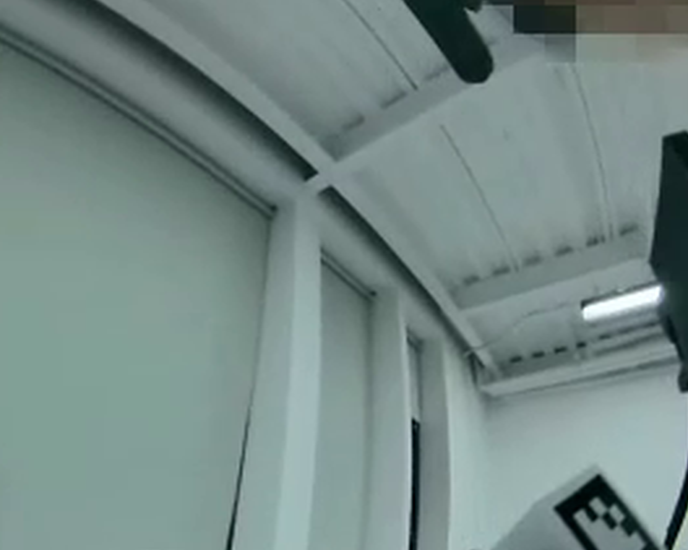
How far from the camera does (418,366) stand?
326.9 centimetres

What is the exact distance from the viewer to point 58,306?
93.2 centimetres

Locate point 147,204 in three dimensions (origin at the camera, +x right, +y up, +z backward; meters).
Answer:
(-0.721, 0.300, -1.395)

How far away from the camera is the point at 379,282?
273.2 centimetres

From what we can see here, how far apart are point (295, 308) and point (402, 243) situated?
3.607 ft

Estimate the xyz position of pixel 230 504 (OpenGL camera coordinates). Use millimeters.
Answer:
(-362, -841, -1253)

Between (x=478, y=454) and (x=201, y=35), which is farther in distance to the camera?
(x=478, y=454)

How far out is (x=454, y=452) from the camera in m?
2.880

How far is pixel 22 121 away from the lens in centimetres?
103.7

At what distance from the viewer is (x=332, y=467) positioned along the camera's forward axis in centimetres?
184.0

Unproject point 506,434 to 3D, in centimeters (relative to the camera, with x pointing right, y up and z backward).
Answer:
(165.5, -142.9, -383.4)

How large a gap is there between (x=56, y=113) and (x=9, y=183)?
16.00 inches

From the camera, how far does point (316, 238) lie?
2.089 metres

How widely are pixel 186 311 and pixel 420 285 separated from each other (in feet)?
6.832

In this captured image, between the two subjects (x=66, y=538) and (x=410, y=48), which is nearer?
(x=66, y=538)

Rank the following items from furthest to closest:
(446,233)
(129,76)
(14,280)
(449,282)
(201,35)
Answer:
(449,282)
(446,233)
(201,35)
(129,76)
(14,280)

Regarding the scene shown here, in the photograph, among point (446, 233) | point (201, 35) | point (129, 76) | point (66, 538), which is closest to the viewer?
point (66, 538)

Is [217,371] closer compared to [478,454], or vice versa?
[217,371]

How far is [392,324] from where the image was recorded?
2.631m

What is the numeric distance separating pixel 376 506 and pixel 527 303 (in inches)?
83.25

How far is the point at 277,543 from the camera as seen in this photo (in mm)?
1145

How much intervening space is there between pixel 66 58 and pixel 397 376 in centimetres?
232.9

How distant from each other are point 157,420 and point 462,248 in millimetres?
2409
